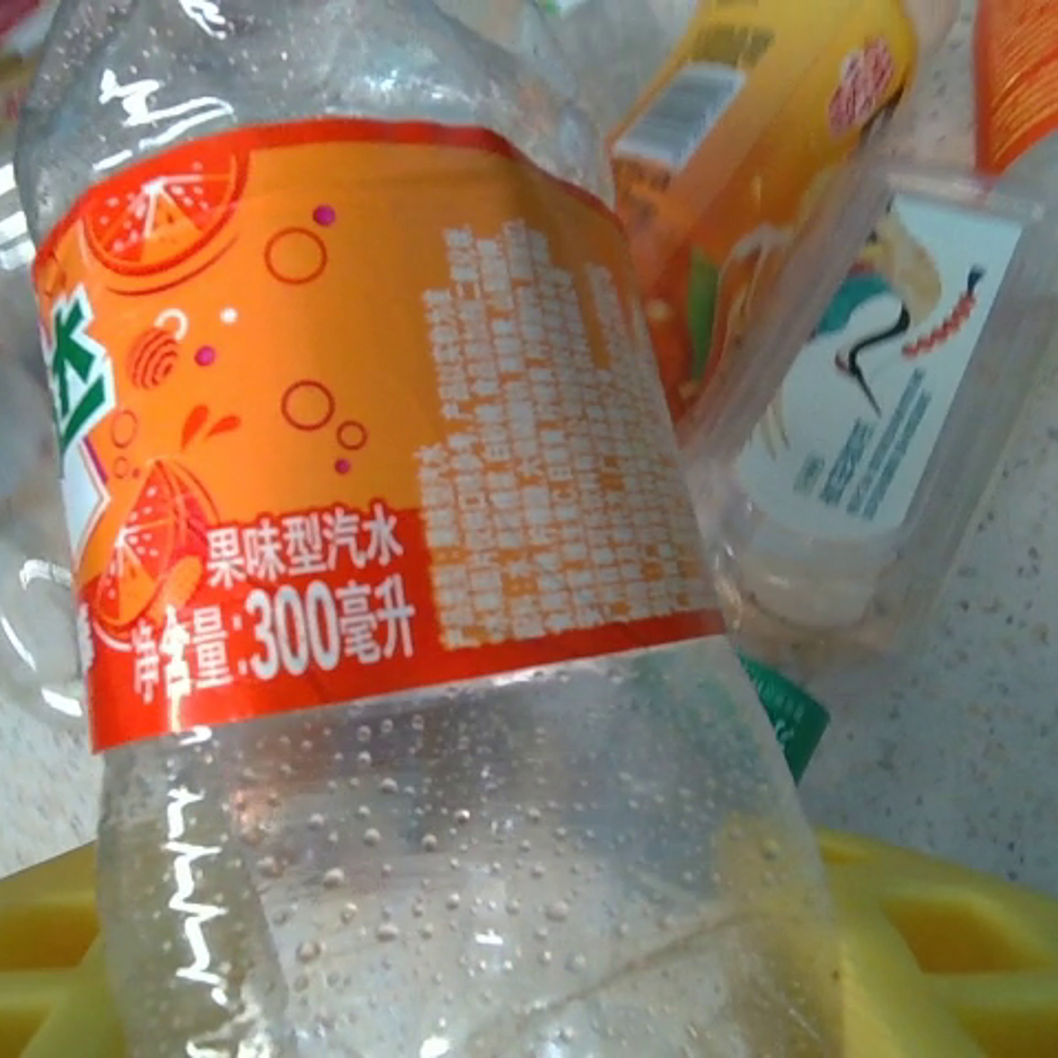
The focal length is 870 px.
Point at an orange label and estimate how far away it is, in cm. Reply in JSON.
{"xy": [371, 457], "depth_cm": 6.1}
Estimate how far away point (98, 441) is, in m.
0.065
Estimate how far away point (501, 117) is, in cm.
7.2
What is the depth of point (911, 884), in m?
0.071
